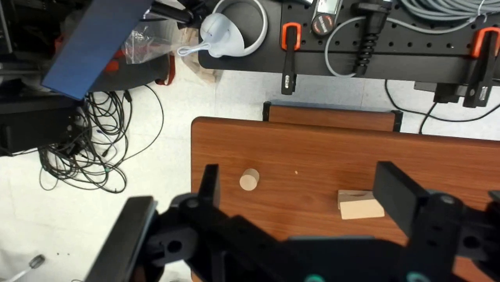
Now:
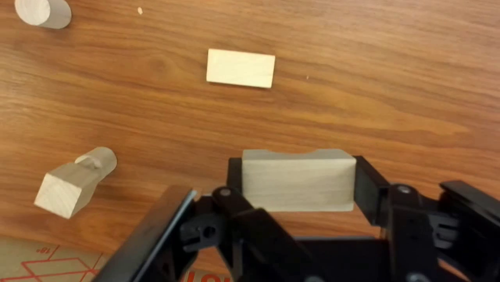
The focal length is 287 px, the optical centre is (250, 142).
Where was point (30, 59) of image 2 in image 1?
[236, 198]
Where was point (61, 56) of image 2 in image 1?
[253, 196]
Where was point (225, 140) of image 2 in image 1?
hidden
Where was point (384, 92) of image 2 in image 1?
hidden
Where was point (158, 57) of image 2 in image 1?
[306, 194]
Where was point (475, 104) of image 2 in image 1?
out of view
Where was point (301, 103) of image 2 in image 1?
hidden
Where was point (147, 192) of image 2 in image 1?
hidden
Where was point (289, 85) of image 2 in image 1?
hidden
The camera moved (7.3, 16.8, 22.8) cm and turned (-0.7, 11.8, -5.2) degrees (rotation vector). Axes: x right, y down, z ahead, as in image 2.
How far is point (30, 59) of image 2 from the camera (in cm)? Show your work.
In image 1: (236, 198)
Lens distortion: small
Corrected for the turn = (236, 198) rotated by (0.7, -11.8, 5.2) degrees = (170, 192)
Parallax in x = 170 - 30 = 140 px
Pixels from centre = 170 - 250 = -80 px
Depth = (focal length * move right - pixels from centre * move ahead) / parallax = (287 * 7.3 - (-80) * 22.8) / 140 = (2095.1 - (-1824)) / 140 = 3919.1 / 140 = 28.0 cm
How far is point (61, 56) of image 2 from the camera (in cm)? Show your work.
In image 1: (253, 196)
Lens distortion: small
Corrected for the turn = (253, 196) rotated by (0.7, -11.8, 5.2) degrees = (188, 191)
Parallax in y = 191 - 56 = 135 px
Pixels from centre = 191 - 142 = 49 px
Depth = (focal length * move down - pixels from centre * move ahead) / parallax = (287 * 16.8 - 49 * 22.8) / 135 = (4821.6 - 1117.2) / 135 = 3704.4 / 135 = 27.4 cm
